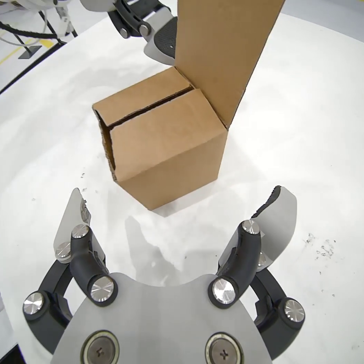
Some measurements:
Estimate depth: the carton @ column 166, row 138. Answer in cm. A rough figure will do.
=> 11 centimetres.
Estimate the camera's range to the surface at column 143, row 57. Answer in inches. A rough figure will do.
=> 11 inches.
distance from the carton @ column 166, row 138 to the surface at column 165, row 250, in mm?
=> 107 millimetres.
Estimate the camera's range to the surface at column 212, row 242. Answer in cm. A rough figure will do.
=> 16 centimetres.
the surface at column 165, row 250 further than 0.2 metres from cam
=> Nope.
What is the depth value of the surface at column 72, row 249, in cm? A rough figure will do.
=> 8 centimetres.
